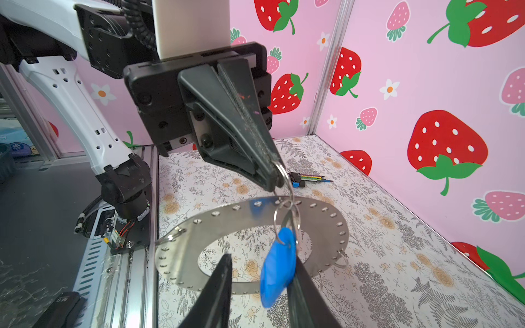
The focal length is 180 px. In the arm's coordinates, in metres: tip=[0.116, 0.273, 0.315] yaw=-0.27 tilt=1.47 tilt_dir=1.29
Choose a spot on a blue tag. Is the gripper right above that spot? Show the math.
Blue tag: at (277, 272)
Where the gripper would land: (257, 264)
Gap right in the image ≈ 0.007 m
Gap up in the image ≈ -0.008 m
Image right, in the arm's axes = (cos(yaw), sin(yaw)) = (cos(-0.27), sin(-0.27)) = (0.964, -0.267)
Image up, in the arm's axes = (-sin(yaw), cos(yaw)) = (0.267, 0.964)
Move = gap right × image right + gap up × image up = 0.007 × (0.964, -0.267) + (-0.008) × (0.267, 0.964) = (0.005, -0.010) m
Goal = tip + move = (0.116, 0.273) + (0.005, -0.010) = (0.121, 0.263) m
Distance to move = √(0.005² + (-0.010)²) = 0.011 m
Lined up (within 0.02 m)? 0.011 < 0.02, so yes
